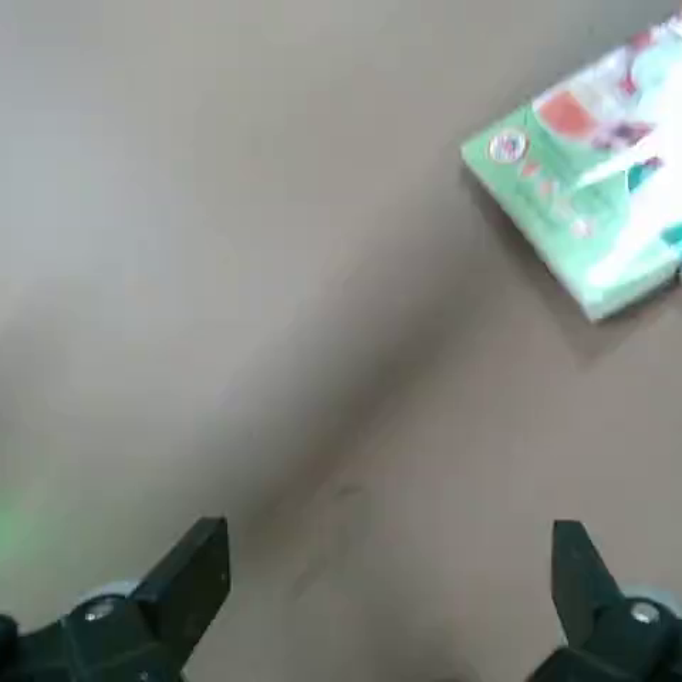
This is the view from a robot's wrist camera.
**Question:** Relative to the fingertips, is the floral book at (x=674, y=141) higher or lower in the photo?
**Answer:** higher

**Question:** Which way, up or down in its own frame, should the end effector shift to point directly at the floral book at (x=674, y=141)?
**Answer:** up

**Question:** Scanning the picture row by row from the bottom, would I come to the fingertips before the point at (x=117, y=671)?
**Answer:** no

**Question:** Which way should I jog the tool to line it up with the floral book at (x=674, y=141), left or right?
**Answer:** right

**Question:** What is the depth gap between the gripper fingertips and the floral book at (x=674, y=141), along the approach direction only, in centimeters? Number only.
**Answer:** 22.5

